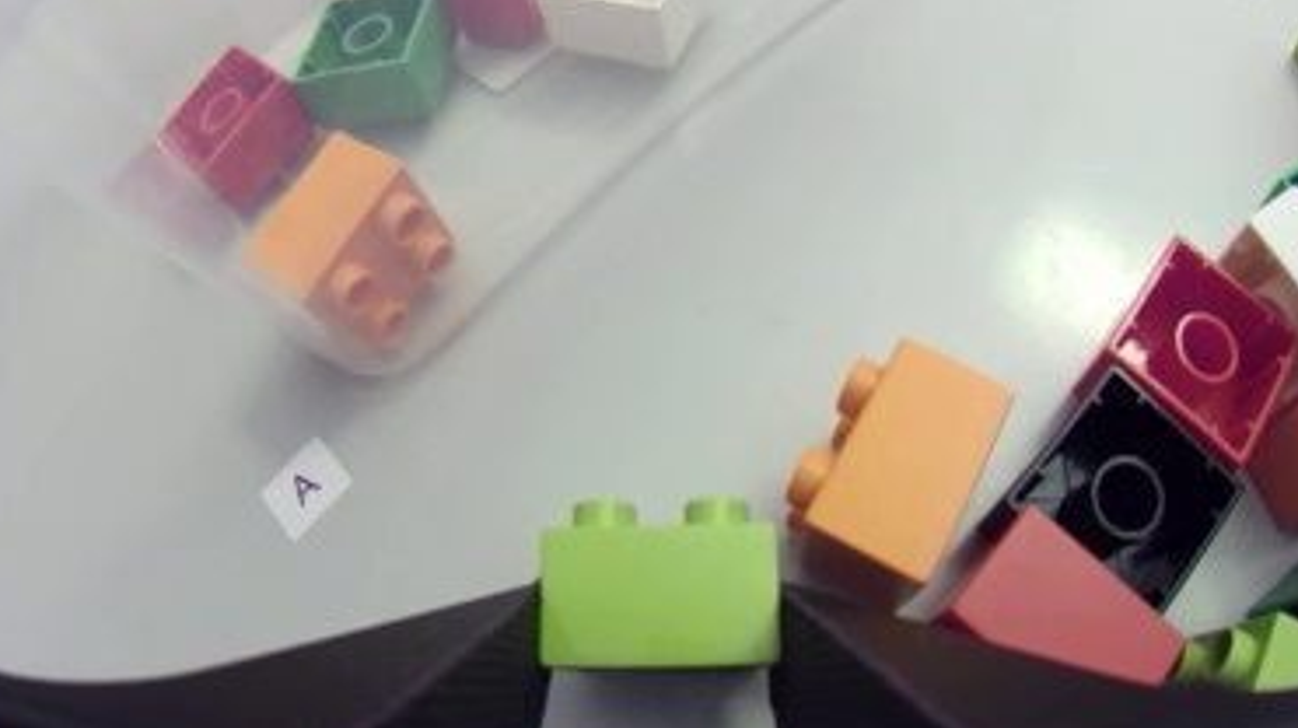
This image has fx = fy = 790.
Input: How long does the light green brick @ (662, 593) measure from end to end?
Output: 3.2 centimeters
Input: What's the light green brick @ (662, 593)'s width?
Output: 1.9 centimeters
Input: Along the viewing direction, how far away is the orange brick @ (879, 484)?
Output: 10.3 centimeters
